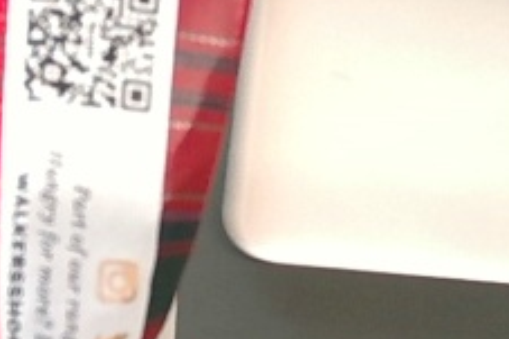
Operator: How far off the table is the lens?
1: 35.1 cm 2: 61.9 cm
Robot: 2
